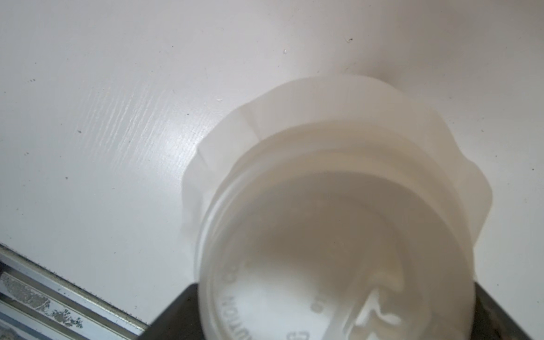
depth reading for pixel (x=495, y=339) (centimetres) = 7.5
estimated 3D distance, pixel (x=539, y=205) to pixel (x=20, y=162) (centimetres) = 46.1
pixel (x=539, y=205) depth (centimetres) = 25.2
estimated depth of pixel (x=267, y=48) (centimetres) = 25.2
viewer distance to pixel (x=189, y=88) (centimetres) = 27.3
